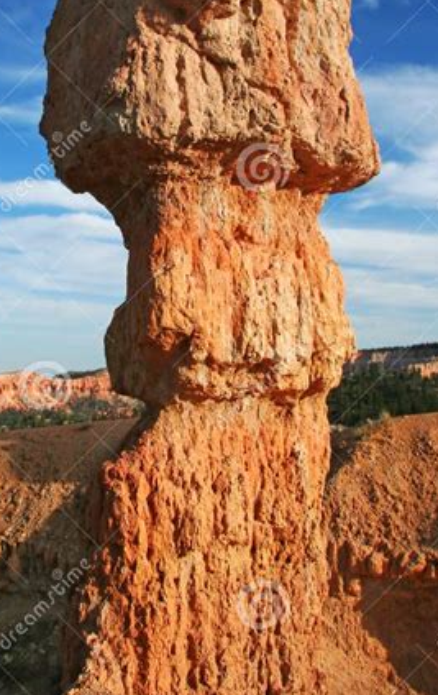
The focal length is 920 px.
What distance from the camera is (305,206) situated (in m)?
11.8

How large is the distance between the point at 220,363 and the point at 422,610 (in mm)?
9504

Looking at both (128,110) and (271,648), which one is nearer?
(128,110)

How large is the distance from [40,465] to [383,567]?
11541 millimetres

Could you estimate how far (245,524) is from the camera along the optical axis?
11010 mm

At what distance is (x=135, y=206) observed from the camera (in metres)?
10.5

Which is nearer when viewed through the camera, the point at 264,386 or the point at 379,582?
the point at 264,386

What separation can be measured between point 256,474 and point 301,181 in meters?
3.67

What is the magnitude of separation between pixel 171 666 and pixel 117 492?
202 cm

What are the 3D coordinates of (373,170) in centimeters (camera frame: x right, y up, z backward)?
(204, 235, -1218)

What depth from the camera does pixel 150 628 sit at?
10072mm

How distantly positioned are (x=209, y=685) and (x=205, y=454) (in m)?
2.59

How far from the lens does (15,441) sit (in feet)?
89.0

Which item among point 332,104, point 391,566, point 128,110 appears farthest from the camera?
point 391,566

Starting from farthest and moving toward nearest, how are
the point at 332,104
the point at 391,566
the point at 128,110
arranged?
the point at 391,566, the point at 332,104, the point at 128,110

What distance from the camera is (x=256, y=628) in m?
11.3

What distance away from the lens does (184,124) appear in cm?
983

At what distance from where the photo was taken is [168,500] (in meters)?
10.3

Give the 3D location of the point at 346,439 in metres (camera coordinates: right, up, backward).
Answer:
(2.82, -2.02, -20.69)

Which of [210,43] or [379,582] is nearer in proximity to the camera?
[210,43]

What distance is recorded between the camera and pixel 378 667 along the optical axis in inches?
659

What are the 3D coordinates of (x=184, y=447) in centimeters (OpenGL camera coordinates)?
(-39, -113, -1043)

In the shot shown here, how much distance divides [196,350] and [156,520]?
193cm
